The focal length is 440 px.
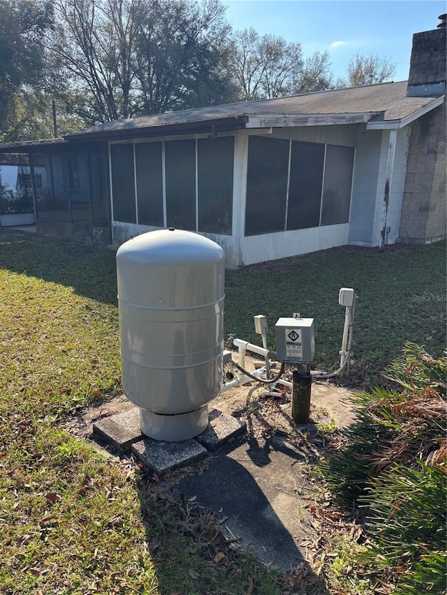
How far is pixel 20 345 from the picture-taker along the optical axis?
16.8 ft

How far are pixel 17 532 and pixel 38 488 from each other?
1.18ft

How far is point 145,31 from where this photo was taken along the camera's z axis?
2773 cm

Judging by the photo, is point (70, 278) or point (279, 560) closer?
point (279, 560)

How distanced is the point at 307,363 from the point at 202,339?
3.17 ft

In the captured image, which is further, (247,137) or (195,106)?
(195,106)

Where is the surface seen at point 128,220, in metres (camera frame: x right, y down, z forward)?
(-2.47, -2.01, 11.48)

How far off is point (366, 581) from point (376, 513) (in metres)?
0.36

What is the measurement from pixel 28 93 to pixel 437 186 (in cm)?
2176

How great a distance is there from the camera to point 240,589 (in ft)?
7.15

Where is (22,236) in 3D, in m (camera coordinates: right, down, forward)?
(-6.43, -1.97, 14.20)

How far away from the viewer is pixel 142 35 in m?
27.7

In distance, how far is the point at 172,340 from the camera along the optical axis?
2887 millimetres

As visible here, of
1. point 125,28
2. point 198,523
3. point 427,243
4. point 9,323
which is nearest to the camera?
point 198,523

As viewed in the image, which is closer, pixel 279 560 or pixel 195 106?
pixel 279 560

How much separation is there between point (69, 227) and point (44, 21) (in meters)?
17.7

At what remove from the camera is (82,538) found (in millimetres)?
2465

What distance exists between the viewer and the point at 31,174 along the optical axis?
14125 millimetres

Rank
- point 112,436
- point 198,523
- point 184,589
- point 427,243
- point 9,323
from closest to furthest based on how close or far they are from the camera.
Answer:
1. point 184,589
2. point 198,523
3. point 112,436
4. point 9,323
5. point 427,243

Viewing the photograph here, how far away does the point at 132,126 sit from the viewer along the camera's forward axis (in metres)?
10.7

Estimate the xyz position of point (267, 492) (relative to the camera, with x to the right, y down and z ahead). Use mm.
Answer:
(283, 1262, 2871)

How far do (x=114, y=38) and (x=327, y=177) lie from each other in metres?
23.3

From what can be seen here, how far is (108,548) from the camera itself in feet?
7.89
